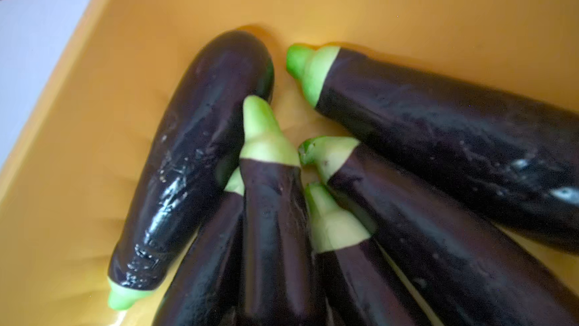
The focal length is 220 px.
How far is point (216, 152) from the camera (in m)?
0.103
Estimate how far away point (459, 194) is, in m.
0.088
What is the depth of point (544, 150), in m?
0.071
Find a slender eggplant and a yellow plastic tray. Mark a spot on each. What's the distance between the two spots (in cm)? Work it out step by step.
Slender eggplant: at (193, 156), depth ≈ 10.1 cm
Yellow plastic tray: at (111, 89), depth ≈ 9.6 cm
Gap across the image ≈ 4.2 cm
Depth gap = 10.1 - 9.6 = 0.5 cm
Straight-line distance = √(gap across the image² + depth gap²) = √(4.2² + 0.5²) = 4.2 cm
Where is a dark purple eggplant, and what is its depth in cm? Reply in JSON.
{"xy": [202, 312], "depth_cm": 8.5}
